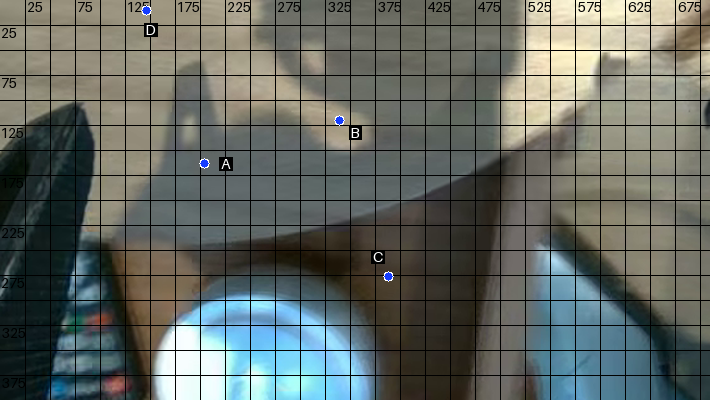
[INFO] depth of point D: 211 millimetres
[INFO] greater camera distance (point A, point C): point C
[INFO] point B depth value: 223 millimetres
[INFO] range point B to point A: 40 millimetres
